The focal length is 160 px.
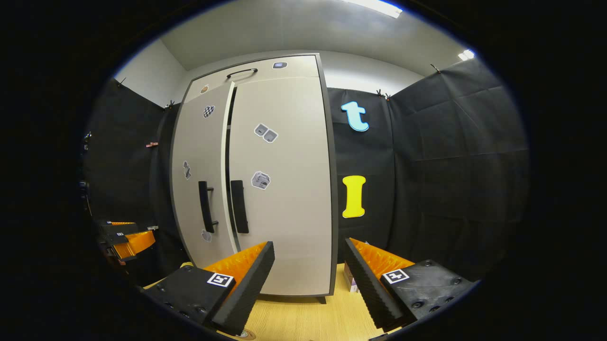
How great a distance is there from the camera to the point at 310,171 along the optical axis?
0.34 meters

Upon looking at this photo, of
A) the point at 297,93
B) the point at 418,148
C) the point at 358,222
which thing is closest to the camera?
the point at 297,93

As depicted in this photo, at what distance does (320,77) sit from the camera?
14.21 inches

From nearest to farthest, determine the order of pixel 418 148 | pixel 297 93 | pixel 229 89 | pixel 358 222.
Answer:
pixel 229 89 < pixel 297 93 < pixel 418 148 < pixel 358 222

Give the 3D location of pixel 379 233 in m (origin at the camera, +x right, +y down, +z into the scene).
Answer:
(0.579, 0.516, 0.985)

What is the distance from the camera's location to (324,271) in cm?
33.6

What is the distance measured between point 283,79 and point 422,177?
97.3 cm

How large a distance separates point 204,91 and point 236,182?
16.36 inches

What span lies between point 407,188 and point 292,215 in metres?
0.93

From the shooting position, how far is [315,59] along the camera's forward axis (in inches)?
14.55

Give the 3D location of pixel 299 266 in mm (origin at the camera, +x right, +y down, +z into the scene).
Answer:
(-13, 274, 329)

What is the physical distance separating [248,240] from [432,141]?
1058 millimetres

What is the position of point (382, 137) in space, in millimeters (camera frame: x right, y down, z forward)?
(592, -317, 1004)

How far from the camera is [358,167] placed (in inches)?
39.00

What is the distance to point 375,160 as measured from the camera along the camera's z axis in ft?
3.27

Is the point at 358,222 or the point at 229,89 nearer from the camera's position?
the point at 229,89

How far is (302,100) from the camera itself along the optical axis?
0.34 metres

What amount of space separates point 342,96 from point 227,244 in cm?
123.4

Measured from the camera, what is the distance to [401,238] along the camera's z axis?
86.4 centimetres

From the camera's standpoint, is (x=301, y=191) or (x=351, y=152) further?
(x=351, y=152)

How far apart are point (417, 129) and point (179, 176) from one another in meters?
1.23

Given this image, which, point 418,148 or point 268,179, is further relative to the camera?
point 418,148

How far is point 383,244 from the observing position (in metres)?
0.98
